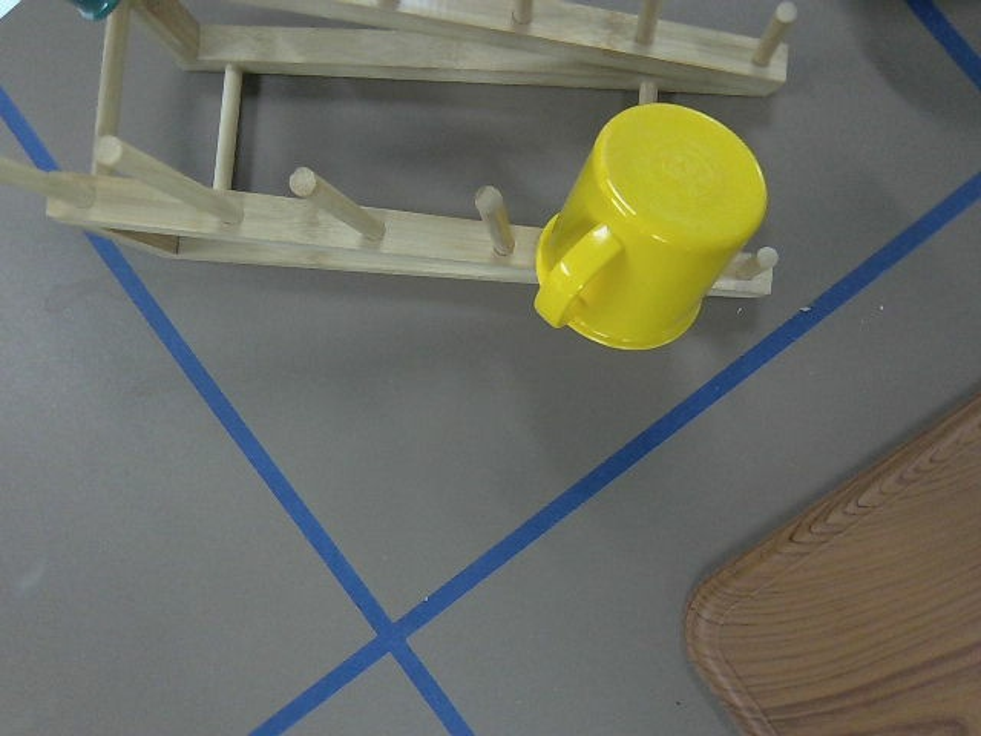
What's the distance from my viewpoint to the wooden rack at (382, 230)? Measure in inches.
11.8 inches
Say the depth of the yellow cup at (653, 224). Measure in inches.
9.5 inches
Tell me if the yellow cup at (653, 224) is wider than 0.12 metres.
no
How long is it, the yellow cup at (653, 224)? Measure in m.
0.094 metres
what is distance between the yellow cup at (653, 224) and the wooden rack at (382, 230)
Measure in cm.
11.6 centimetres
